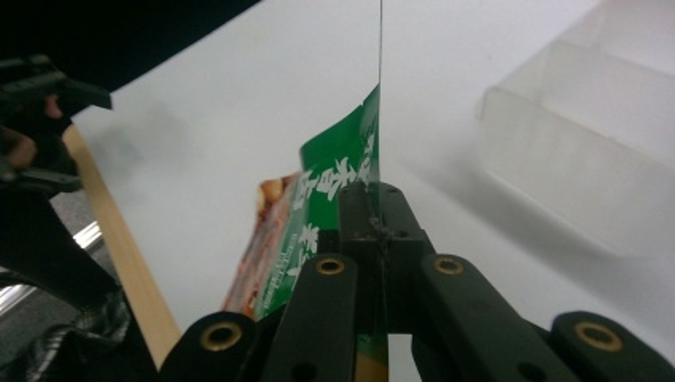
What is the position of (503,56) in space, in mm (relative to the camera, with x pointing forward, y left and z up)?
(339, -165, 132)

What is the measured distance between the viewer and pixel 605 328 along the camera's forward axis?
0.055m

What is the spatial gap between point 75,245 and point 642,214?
1.939 ft

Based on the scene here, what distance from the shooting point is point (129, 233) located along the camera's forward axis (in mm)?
329

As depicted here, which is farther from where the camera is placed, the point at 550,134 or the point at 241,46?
the point at 241,46

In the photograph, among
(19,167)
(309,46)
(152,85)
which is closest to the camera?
(19,167)

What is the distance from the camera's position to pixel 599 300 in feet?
0.677

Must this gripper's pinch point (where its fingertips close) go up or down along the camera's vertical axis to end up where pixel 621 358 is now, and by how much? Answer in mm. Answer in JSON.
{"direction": "down", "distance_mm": 18}

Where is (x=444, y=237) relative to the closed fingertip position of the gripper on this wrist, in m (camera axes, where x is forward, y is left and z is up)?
(0.138, -0.069, -0.028)

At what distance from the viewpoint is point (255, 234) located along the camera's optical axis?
292mm

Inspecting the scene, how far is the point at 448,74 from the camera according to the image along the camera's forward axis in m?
0.345

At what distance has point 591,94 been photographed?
25.3 centimetres

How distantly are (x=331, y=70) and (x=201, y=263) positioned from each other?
0.245 metres

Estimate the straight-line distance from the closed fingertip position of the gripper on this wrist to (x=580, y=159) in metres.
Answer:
0.143

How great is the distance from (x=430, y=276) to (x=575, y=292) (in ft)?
0.653

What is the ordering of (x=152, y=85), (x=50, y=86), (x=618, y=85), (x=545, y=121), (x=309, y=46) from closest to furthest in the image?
(x=545, y=121)
(x=618, y=85)
(x=50, y=86)
(x=309, y=46)
(x=152, y=85)

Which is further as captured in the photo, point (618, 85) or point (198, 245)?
point (198, 245)

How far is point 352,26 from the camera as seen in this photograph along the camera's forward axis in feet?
1.412

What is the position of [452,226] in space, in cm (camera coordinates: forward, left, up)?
(25.5, -8.5, -2.7)

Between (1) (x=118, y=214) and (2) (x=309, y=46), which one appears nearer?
(1) (x=118, y=214)

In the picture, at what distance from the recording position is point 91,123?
0.444m

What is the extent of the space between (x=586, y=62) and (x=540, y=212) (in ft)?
0.361

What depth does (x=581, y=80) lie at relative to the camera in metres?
0.252

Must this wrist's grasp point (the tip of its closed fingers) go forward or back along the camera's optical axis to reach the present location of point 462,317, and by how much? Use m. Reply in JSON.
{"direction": "back", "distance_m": 0.057}

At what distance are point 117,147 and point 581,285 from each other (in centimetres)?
46.8

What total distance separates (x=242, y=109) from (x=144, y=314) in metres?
0.227

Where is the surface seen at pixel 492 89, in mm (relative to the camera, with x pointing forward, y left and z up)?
(198, -89, 58)
